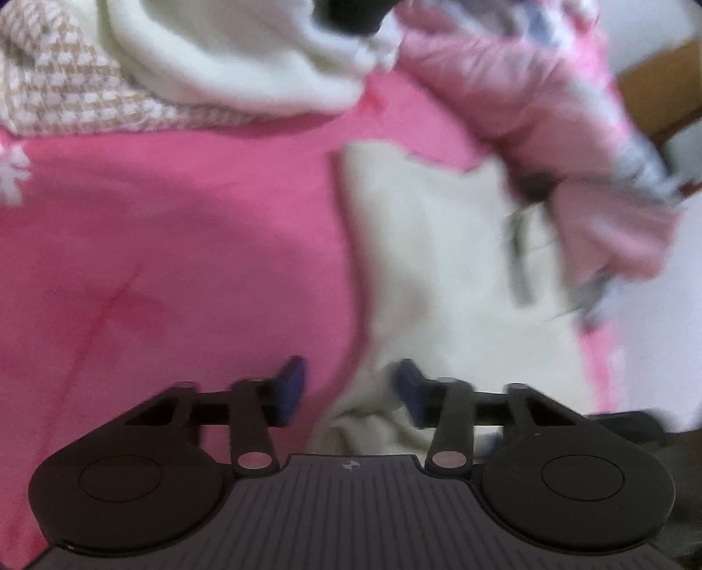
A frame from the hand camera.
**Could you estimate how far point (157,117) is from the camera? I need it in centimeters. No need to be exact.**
Around 14 centimeters.

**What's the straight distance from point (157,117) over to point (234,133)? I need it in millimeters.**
Around 52 millimeters.

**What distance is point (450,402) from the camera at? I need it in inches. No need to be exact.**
Around 3 inches.

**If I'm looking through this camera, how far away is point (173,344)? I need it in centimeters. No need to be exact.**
Around 12 centimeters.

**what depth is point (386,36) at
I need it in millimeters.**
Around 245 millimeters.

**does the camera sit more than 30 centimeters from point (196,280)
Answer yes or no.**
No.

